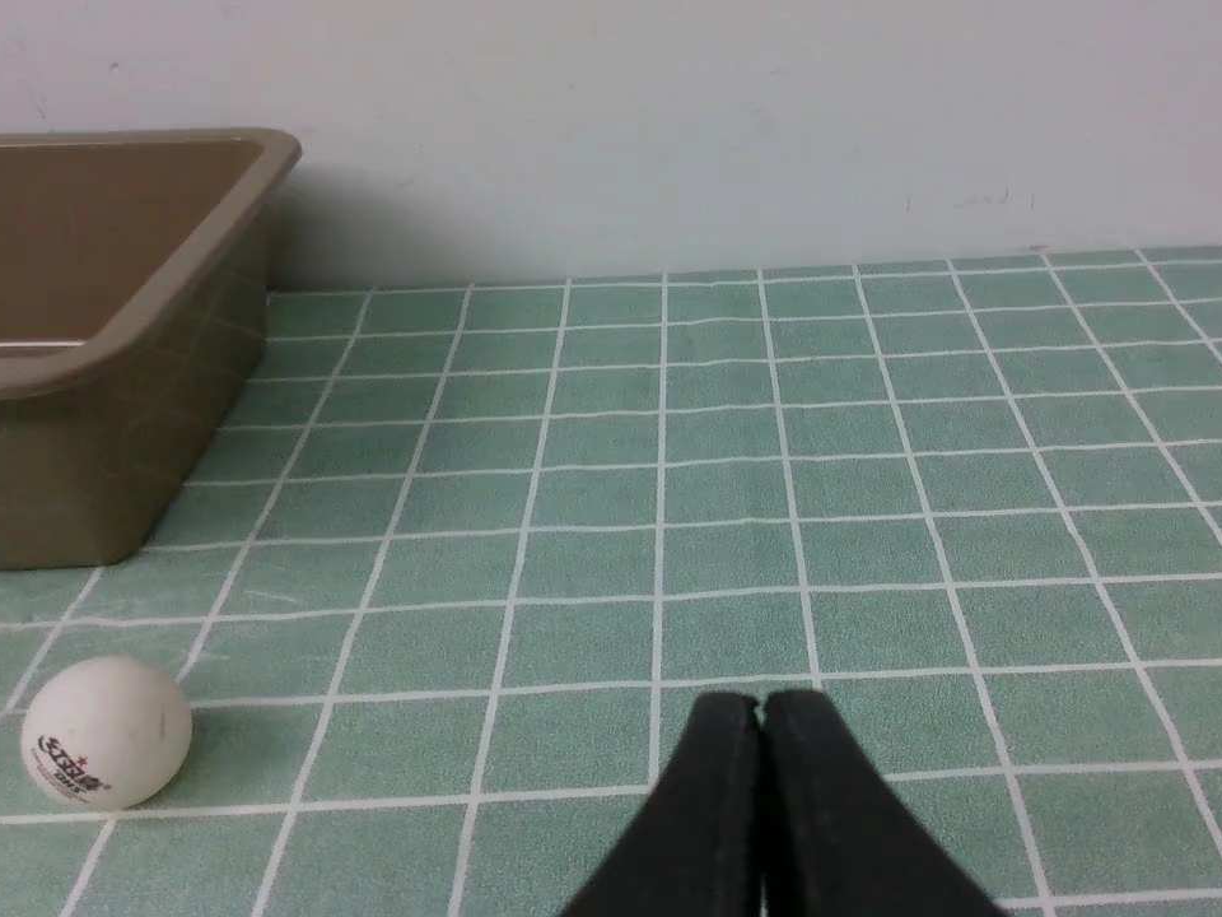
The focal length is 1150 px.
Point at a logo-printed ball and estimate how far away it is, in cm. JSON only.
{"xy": [107, 731], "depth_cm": 29.5}
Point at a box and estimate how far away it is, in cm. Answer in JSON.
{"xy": [77, 371], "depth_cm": 33.3}
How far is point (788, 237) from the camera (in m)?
0.586
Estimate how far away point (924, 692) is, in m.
0.340
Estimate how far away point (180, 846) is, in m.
0.303
